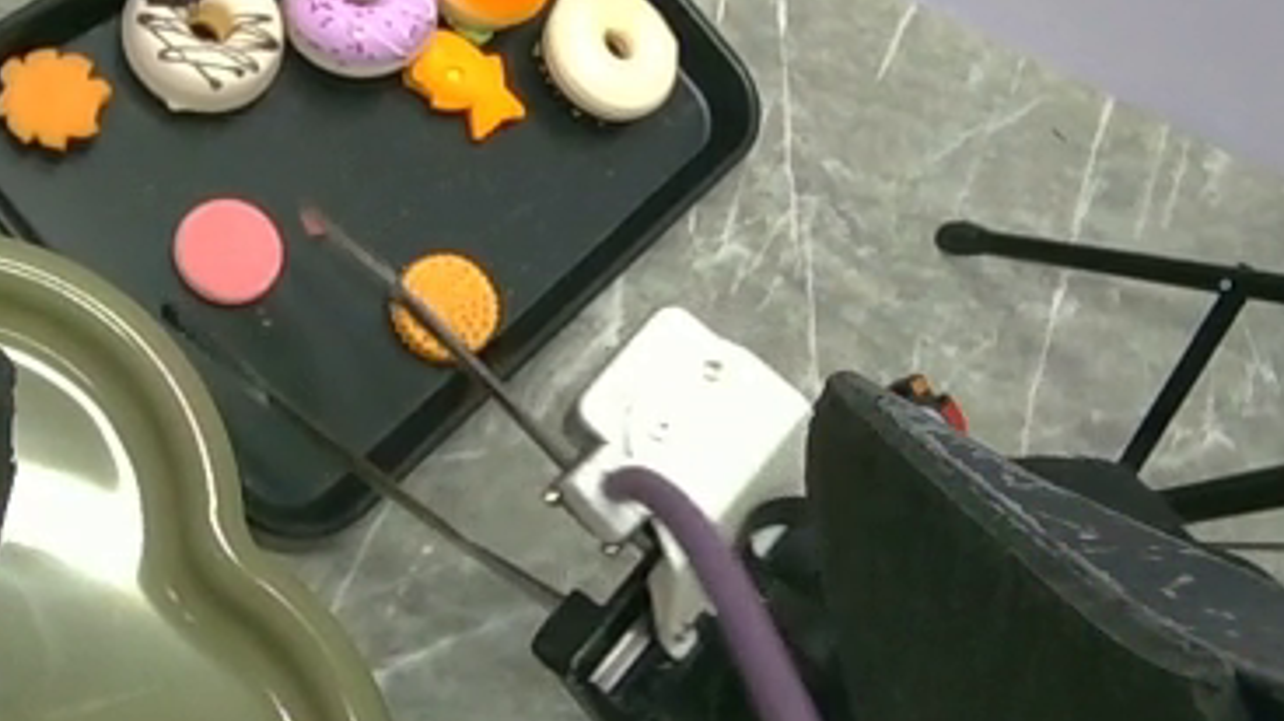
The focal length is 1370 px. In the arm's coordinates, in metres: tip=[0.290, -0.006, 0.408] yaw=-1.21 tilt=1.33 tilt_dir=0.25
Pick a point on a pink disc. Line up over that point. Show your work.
Pink disc: at (229, 250)
Where the gripper would land: (140, 583)
Gap right in the picture ≈ 0.070 m
Gap up in the picture ≈ 0.178 m
Picture right, in the arm's axes = (cos(yaw), sin(yaw)) = (cos(-1.21), sin(-1.21)) = (0.353, -0.936)
Picture up, in the arm's axes = (-sin(yaw), cos(yaw)) = (0.936, 0.353)
Move = gap right * picture right + gap up * picture up = 0.070 * (0.353, -0.936) + 0.178 * (0.936, 0.353) = (0.191, -0.003) m
Goal = tip + move = (0.290, -0.006) + (0.191, -0.003) = (0.481, -0.009) m
Distance to move = sqrt(0.191^2 + (-0.003)^2) = 0.191 m
Lined up before moving (within 0.02 m)? 0.191 >= 0.02, so no
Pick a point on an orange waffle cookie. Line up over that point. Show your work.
Orange waffle cookie: at (442, 306)
Where the gripper would land: (140, 583)
Gap right in the picture ≈ 0.163 m
Gap up in the picture ≈ 0.165 m
Picture right, in the arm's axes = (cos(yaw), sin(yaw)) = (cos(-1.21), sin(-1.21)) = (0.353, -0.936)
Picture up, in the arm's axes = (-sin(yaw), cos(yaw)) = (0.936, 0.353)
Move = gap right * picture right + gap up * picture up = 0.163 * (0.353, -0.936) + 0.165 * (0.936, 0.353) = (0.212, -0.094) m
Goal = tip + move = (0.290, -0.006) + (0.212, -0.094) = (0.502, -0.100) m
Distance to move = sqrt(0.212^2 + (-0.094)^2) = 0.232 m
Lined up before moving (within 0.02 m)? 0.232 >= 0.02, so no
